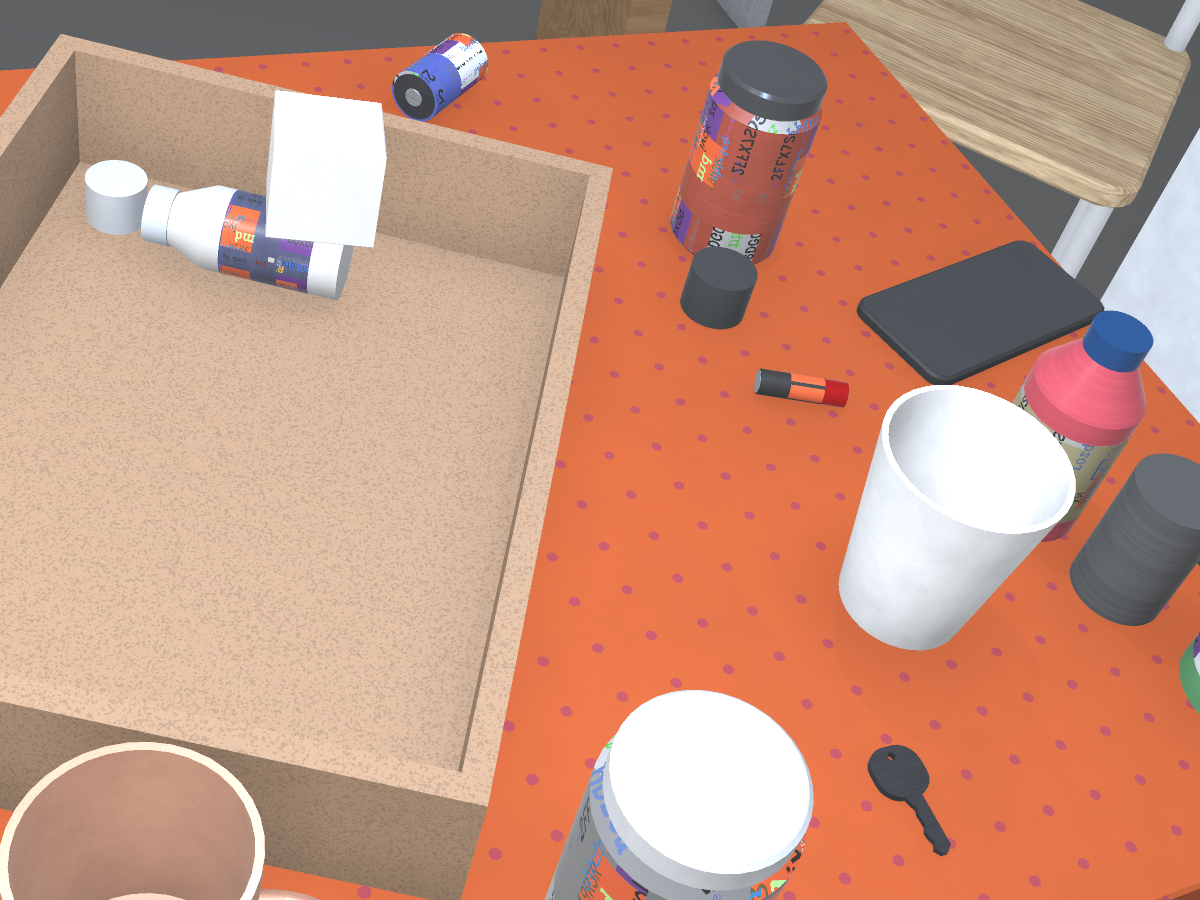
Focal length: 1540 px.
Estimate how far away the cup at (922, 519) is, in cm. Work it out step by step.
Real span ~ 12.5 cm
Edge pixels: (844, 605), (1023, 410)
Apparent span = sqrt((1023 - 844)**2 + (605 - 410)**2) = 265 px
Distance = focal length * real span / apparent span = 1540 * 12.5 / 265 = 72.6 cm
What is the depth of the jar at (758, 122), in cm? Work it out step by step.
Real span ~ 11.8 cm
Edge pixels: (722, 246), (782, 44)
Apparent span = sqrt((782 - 722)**2 + (246 - 44)**2) = 211 px
Distance = focal length * real span / apparent span = 1540 * 11.8 / 211 = 86.1 cm
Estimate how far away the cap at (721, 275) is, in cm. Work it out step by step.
Real span ~ 4.7 cm
Edge pixels: (705, 326), (731, 249)
Apparent span = sqrt((731 - 705)**2 + (326 - 249)**2) = 81 px
Distance = focal length * real span / apparent span = 1540 * 4.7 / 81 = 89.4 cm
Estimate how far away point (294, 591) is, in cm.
68.3
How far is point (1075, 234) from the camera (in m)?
1.789
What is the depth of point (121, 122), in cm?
83.2
